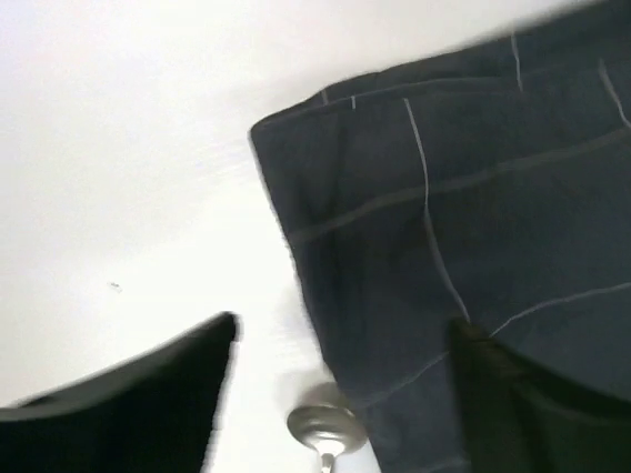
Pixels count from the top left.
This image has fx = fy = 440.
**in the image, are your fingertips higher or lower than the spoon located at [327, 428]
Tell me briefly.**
The fingertips are higher in the image.

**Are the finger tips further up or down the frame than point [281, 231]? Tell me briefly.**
The finger tips are further down in the frame.

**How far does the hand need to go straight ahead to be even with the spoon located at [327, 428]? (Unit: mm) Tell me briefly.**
12 mm ahead.

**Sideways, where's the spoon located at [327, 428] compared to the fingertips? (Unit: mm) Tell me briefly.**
Should be 11 mm left.

